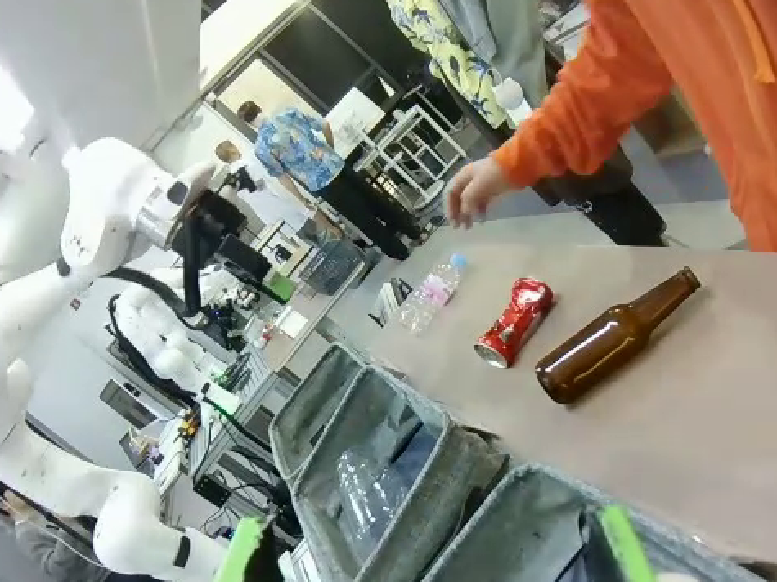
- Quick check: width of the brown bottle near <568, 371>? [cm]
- 5.3 centimetres.
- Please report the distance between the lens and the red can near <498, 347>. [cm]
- 74.3 centimetres.
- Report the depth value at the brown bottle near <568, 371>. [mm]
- 586 millimetres.
